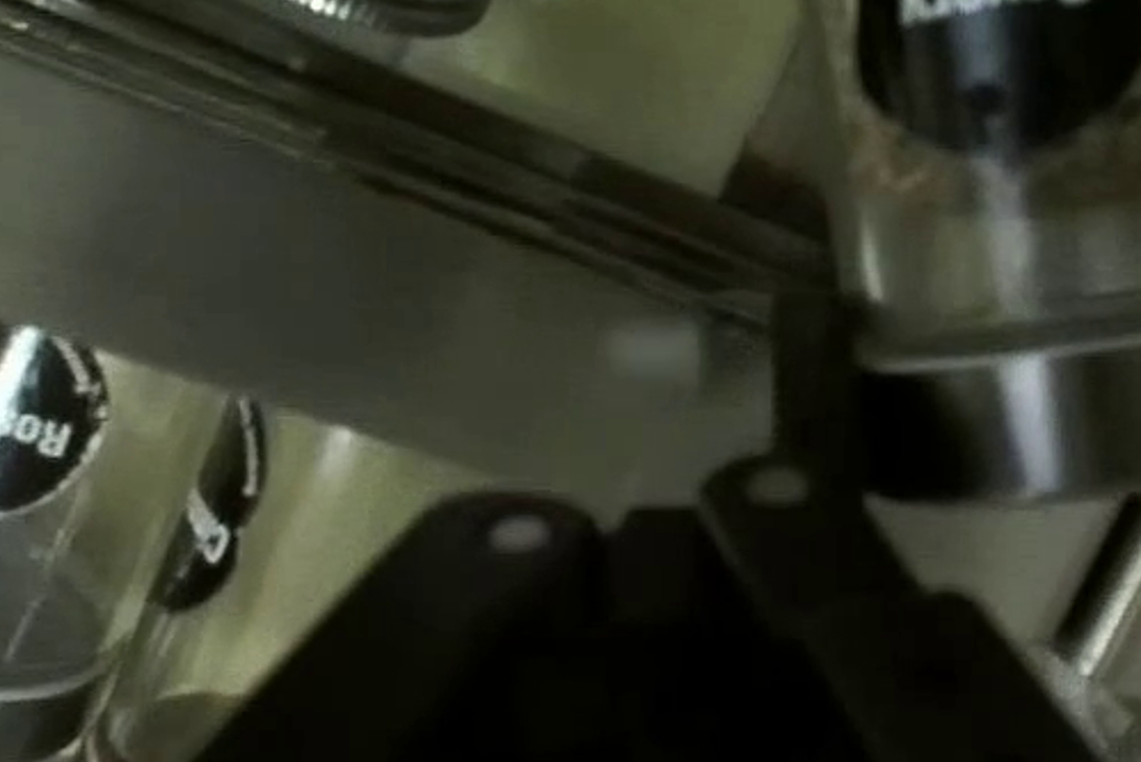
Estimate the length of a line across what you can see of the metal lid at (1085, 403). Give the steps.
Actual span ~ 1.3 cm
Endpoints: (1078, 342), (1096, 494)
Span in pixels = sqrt((1096 - 1078)**2 + (494 - 342)**2) = 153 px
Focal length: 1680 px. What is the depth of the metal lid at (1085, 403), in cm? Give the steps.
Distance = focal length * actual span / span in pixels = 1680 * 1.3 / 153 = 14.3 cm
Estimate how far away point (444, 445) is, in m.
0.174
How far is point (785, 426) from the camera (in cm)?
13.7
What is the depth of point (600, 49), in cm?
25.4
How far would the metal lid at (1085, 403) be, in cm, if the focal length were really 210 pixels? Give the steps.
Distance = focal length * actual span / span in pixels = 210 * 1.3 / 153 = 1.8 cm
